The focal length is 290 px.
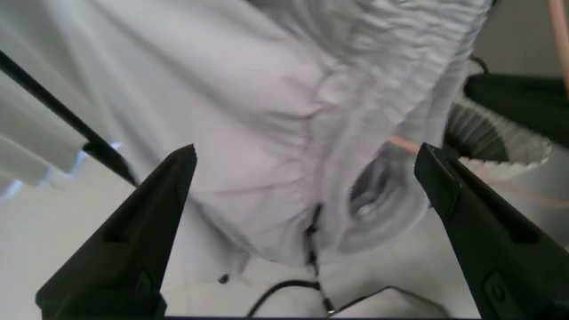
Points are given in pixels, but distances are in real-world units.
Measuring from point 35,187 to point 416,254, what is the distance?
5.912ft

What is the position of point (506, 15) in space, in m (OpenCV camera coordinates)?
(1.060, -0.695, 1.353)

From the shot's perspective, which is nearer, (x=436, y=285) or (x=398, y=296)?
(x=398, y=296)

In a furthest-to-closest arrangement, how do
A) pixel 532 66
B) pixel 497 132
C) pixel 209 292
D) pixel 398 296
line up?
1. pixel 532 66
2. pixel 209 292
3. pixel 497 132
4. pixel 398 296

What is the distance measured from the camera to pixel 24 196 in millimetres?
1406

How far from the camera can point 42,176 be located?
145.1 centimetres

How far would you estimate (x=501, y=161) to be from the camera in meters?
0.965

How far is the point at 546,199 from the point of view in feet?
3.824

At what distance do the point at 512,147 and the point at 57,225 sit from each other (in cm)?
185.2

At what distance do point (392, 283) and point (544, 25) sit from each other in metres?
1.267

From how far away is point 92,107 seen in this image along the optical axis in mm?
1253

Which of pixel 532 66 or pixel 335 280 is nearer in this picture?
pixel 335 280

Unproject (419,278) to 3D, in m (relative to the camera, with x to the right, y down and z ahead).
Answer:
(0.511, 0.438, 1.076)

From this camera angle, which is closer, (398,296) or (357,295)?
(398,296)

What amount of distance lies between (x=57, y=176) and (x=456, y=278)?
6.100ft

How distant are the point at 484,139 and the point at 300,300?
899mm

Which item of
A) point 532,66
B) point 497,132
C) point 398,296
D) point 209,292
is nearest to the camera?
point 398,296

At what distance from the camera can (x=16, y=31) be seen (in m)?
0.936

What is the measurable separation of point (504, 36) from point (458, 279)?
118.2 centimetres

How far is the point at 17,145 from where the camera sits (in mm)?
1288

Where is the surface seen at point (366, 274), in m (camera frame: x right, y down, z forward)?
(0.322, 0.431, 1.104)

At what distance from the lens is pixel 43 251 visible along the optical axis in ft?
4.148

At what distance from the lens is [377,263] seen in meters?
1.117
